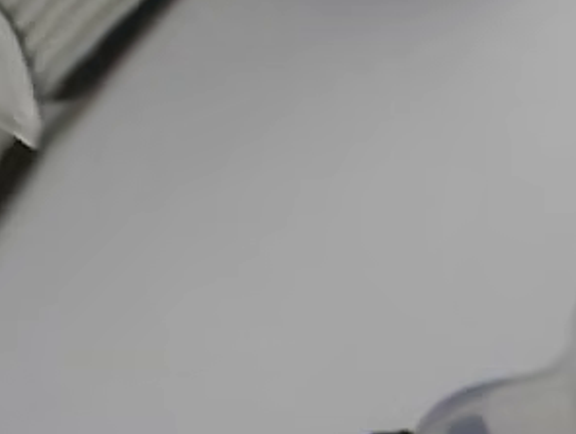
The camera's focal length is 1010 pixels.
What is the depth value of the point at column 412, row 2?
57.4cm
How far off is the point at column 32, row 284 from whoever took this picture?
63.5cm
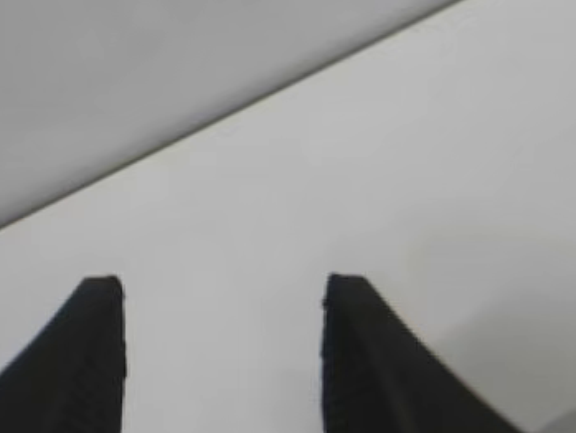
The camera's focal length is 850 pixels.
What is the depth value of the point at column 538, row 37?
47.6cm
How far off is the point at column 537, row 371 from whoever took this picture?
37.9cm
